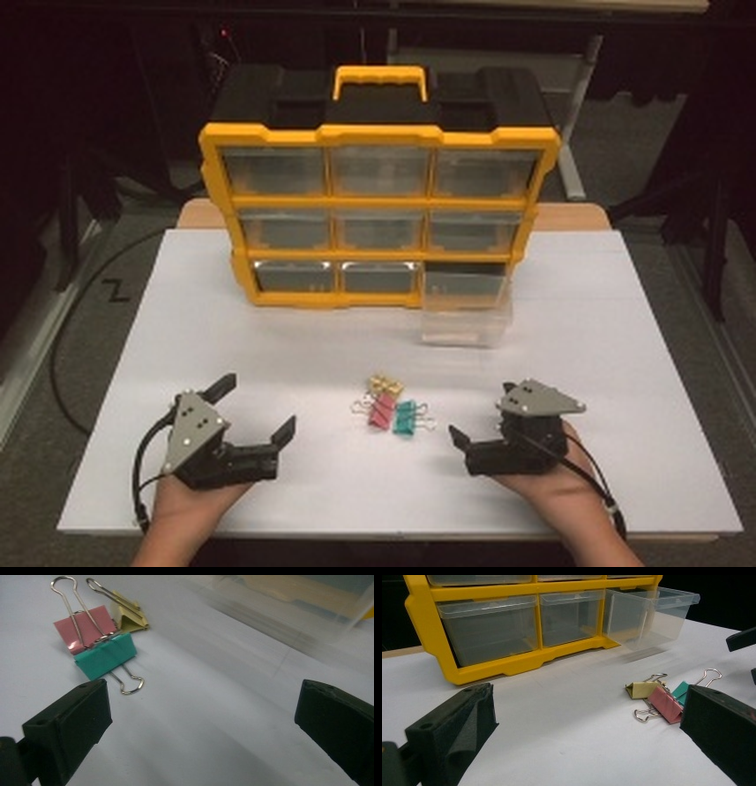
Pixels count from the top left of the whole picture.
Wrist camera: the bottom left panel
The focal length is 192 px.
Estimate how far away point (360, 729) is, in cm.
6.3
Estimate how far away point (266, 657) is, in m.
0.164
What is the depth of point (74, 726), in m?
0.060
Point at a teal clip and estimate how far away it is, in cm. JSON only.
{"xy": [106, 656], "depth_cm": 13.8}
